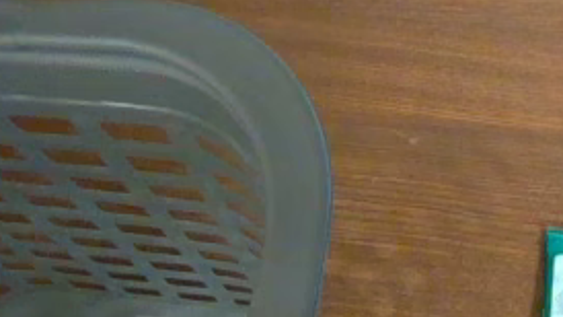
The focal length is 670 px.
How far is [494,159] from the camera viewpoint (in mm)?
474

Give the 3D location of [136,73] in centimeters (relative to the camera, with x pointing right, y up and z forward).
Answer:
(-4.2, 2.5, 21.4)

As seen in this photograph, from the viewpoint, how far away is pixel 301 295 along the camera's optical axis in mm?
158

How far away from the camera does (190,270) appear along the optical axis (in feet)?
1.26

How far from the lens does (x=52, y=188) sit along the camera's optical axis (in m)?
0.31

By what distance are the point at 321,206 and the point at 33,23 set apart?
11.2 centimetres

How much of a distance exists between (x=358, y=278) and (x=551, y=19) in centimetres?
26.2

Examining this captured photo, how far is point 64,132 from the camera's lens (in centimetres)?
28.0

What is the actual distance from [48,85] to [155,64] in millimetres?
46

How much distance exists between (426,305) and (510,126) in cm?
15.2

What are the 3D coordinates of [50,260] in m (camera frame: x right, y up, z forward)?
(-0.130, -0.060, 0.408)

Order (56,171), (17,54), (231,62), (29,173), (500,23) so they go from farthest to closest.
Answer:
(500,23), (29,173), (56,171), (17,54), (231,62)

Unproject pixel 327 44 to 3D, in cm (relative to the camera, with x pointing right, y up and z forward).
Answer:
(3.9, 9.1, 55.1)

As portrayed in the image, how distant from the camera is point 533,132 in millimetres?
477

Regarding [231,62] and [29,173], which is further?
[29,173]

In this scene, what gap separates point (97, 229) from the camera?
0.35 m

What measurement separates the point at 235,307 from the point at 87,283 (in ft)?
0.30

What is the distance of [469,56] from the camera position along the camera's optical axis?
51.8 centimetres

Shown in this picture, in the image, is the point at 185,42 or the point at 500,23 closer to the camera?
the point at 185,42

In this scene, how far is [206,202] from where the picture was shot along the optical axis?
0.927 ft

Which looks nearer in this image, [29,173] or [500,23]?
[29,173]

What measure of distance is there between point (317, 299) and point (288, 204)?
26 millimetres

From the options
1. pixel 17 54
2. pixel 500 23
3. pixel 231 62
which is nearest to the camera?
pixel 231 62
